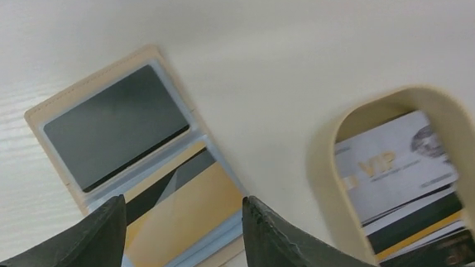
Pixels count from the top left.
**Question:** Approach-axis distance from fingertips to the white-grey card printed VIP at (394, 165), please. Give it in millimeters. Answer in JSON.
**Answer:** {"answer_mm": 70}

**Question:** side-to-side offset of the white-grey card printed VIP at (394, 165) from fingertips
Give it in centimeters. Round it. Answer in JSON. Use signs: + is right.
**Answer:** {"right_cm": 14}

